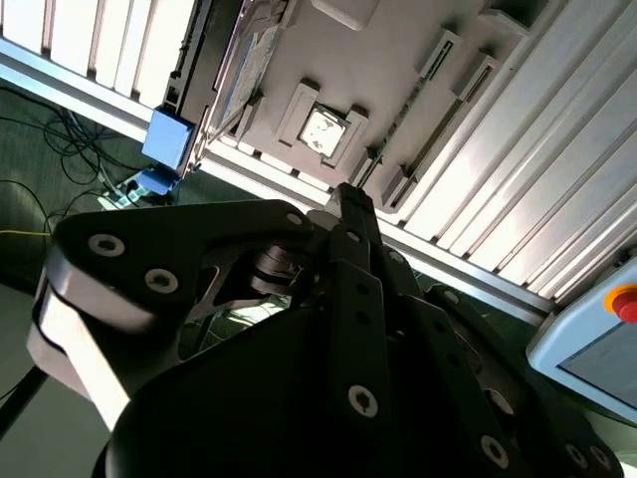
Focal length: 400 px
The surface at [205, 98]: less than 100 millimetres from camera?
Answer:
No
The surface at [64, 195]: less than 2000 millimetres from camera?
Answer:
Yes
The surface at [515, 138]: less than 660 millimetres from camera?
Answer:
Yes
The surface at [302, 331]: less than 50 millimetres from camera?
Answer:
No
